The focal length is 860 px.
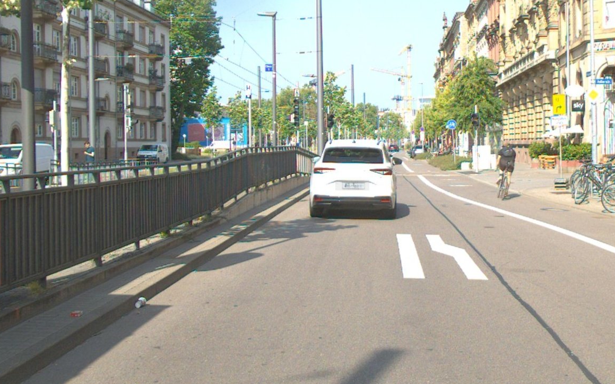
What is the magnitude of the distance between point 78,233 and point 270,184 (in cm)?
1264

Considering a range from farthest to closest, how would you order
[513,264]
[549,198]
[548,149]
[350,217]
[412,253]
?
[548,149]
[549,198]
[350,217]
[412,253]
[513,264]

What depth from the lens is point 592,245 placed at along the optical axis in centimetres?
1336

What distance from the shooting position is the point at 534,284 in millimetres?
9478

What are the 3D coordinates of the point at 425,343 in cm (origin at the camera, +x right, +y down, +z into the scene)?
(91, 112, 666)

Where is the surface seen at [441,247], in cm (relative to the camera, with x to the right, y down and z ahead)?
(201, 80, 1286)

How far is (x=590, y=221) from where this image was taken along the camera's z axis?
17.6 metres

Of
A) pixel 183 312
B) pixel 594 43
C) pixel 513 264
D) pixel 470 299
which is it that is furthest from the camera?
pixel 594 43

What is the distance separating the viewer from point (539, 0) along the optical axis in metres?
52.7

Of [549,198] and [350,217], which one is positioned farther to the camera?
[549,198]

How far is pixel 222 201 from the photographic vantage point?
617 inches

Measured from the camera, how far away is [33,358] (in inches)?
232

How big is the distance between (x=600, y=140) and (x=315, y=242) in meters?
31.1

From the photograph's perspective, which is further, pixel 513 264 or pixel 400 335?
pixel 513 264

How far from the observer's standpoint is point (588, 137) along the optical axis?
4114 cm

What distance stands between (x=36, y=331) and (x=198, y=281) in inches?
123

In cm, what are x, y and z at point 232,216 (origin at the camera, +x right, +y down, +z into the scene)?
(-137, 42, 1590)

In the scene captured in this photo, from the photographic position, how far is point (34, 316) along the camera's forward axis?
7.02 meters

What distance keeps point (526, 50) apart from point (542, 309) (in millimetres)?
56901

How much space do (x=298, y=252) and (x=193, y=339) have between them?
551 cm

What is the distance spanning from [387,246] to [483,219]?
5.51 metres

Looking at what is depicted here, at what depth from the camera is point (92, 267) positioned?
8960 millimetres

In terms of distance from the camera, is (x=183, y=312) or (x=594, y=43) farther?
(x=594, y=43)
